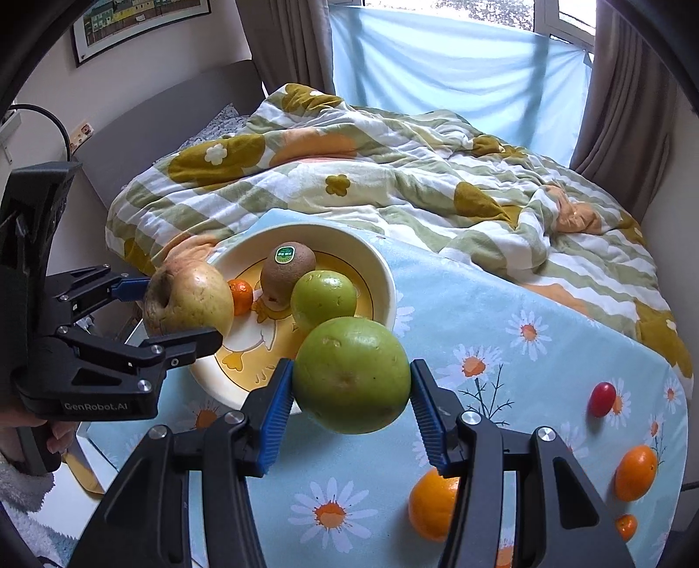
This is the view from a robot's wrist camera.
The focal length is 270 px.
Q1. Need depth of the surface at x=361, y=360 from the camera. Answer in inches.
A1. Around 3.7 inches.

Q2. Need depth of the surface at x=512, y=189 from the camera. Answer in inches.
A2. Around 25.4 inches.

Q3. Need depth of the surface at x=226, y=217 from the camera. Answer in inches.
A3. Around 25.5 inches.

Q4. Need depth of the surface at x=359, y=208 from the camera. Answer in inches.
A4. Around 24.7 inches.

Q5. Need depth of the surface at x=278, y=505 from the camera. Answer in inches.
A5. Around 6.2 inches.

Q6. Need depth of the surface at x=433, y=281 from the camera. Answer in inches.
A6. Around 10.6 inches.

